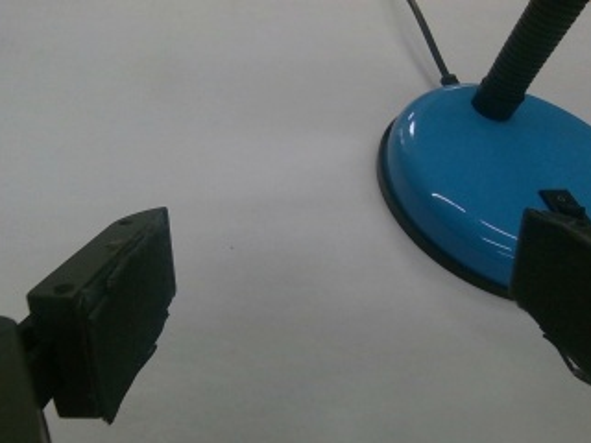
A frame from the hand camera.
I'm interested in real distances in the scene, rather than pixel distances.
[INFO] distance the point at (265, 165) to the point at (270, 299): 7.7 centimeters
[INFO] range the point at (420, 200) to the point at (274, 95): 11.7 centimeters
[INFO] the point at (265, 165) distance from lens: 20.8 centimeters
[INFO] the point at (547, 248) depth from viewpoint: 8.8 centimeters
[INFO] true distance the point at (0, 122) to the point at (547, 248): 24.1 centimeters
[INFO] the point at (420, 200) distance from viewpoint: 18.3 centimeters
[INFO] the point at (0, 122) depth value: 20.3 centimeters
